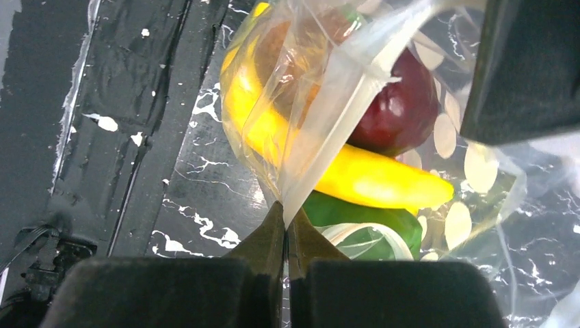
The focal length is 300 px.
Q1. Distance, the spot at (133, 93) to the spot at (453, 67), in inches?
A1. ~12.5 inches

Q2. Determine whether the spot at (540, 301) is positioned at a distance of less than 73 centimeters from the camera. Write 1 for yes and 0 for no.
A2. 1

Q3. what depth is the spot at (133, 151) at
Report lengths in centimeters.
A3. ~28.8 centimeters

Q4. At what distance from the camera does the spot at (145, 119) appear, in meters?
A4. ~0.282 meters

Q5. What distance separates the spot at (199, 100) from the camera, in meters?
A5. ~0.280 meters

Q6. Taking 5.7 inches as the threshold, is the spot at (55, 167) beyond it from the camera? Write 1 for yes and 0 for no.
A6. 1

